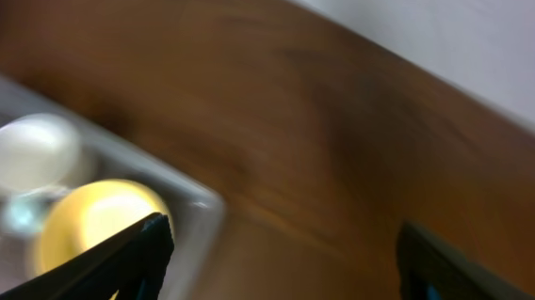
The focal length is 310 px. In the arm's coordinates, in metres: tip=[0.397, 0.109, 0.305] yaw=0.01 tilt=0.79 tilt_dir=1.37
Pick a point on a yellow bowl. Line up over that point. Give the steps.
Yellow bowl: at (105, 205)
Where the gripper would land: (230, 237)
Gap right in the image ~ -0.132 m
Gap up in the image ~ 0.030 m
Image right, in the arm's axes = (cos(yaw), sin(yaw)) = (cos(0.01), sin(0.01)) = (1.000, 0.010)
Image up, in the arm's axes = (-sin(yaw), cos(yaw)) = (-0.010, 1.000)
Move = gap right * image right + gap up * image up = -0.132 * (1.000, 0.010) + 0.030 * (-0.010, 1.000) = (-0.132, 0.029) m
Target = tip + move = (0.397, 0.109) + (-0.132, 0.029) = (0.265, 0.138) m
Length of the move = sqrt((-0.132)**2 + 0.029**2) = 0.135 m
Lined up before moving (within 0.02 m)? 0.135 >= 0.02, so no
